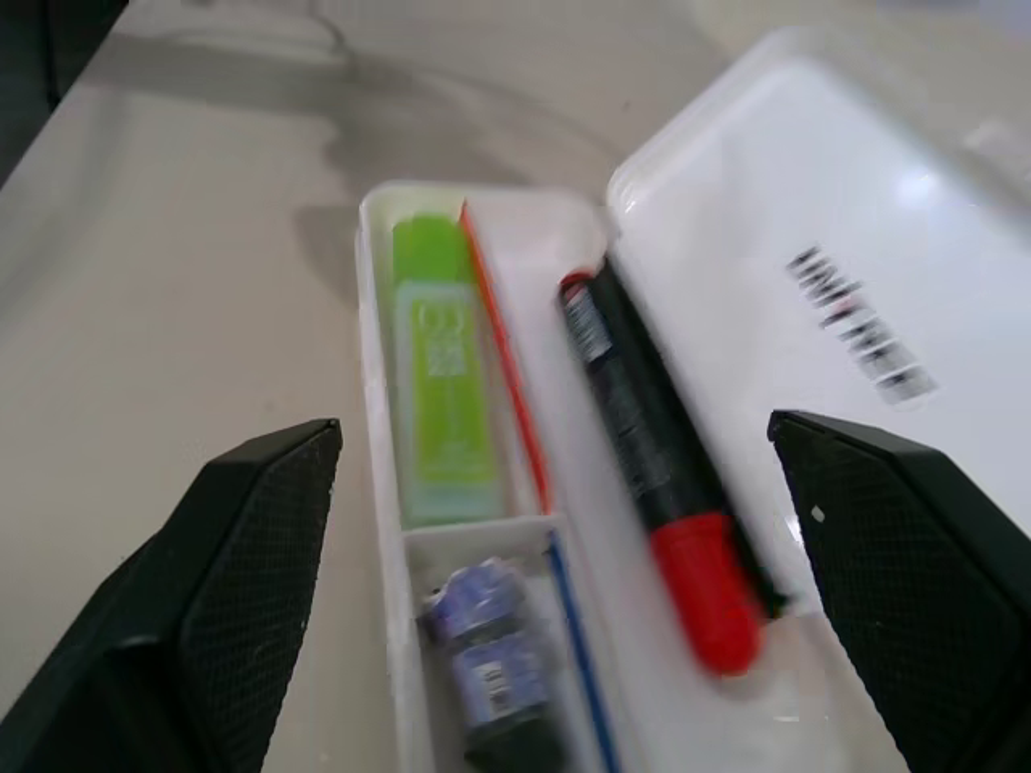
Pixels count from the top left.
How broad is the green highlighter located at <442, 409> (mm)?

about 25 mm

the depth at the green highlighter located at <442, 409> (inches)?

about 7 in

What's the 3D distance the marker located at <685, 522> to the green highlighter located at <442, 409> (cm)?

about 7 cm

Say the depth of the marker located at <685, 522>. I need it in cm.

about 15 cm

